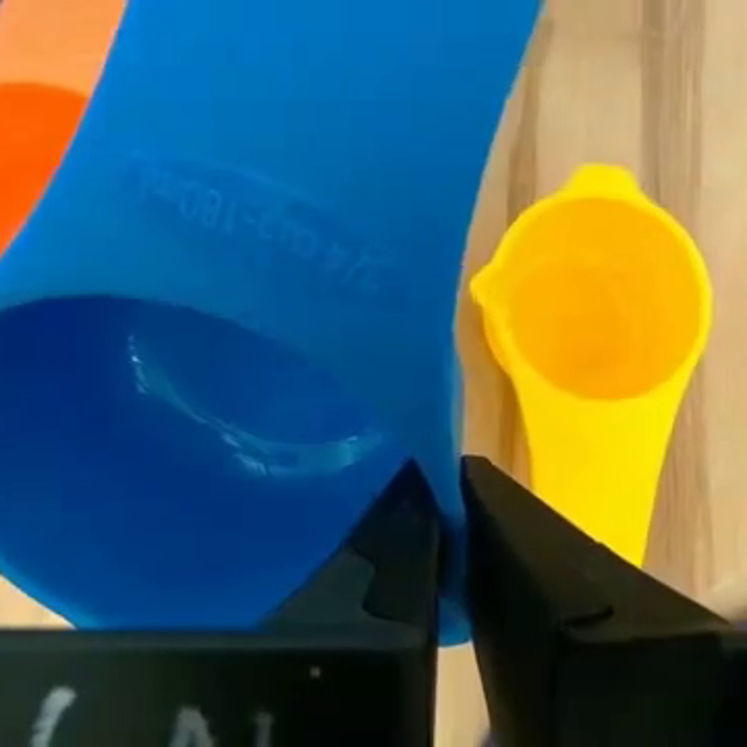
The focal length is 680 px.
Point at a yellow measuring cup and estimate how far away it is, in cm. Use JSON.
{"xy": [590, 291], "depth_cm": 22.8}
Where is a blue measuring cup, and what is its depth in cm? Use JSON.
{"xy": [183, 376], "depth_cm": 13.0}
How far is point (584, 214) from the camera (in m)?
0.203
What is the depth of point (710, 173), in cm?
24.0
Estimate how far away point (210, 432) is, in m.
0.132
